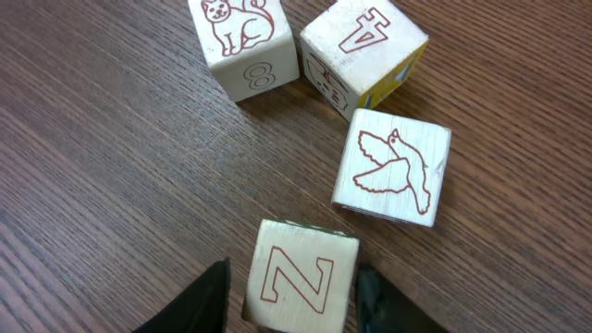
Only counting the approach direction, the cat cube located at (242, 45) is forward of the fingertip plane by 0.03 meters.
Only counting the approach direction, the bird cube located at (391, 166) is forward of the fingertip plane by 0.01 meters.
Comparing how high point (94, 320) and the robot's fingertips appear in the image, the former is lower.
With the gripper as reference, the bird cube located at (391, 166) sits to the right.
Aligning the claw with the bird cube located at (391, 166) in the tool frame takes 0.03 meters to the right and 0.03 meters up.
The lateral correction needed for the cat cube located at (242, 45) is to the left.
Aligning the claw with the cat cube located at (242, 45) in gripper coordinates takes 0.02 meters to the left and 0.07 meters up.
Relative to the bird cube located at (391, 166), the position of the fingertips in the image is lower.
